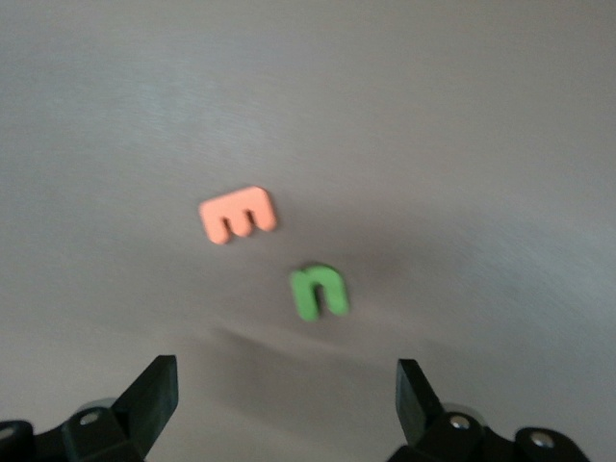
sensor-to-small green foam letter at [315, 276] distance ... 176 millimetres
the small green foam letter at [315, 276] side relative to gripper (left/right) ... right
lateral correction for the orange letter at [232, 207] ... left by 26 millimetres
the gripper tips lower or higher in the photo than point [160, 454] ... higher
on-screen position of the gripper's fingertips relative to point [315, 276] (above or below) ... below
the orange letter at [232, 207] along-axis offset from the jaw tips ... 16 millimetres
